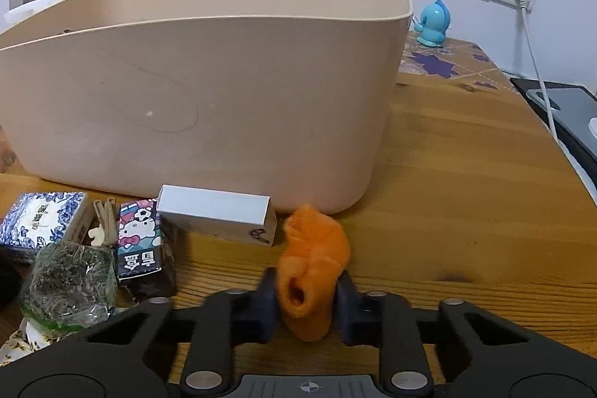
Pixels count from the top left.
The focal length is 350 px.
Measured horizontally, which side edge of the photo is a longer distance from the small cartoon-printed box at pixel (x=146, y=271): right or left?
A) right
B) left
A

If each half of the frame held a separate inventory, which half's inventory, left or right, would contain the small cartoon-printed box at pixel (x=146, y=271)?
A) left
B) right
A

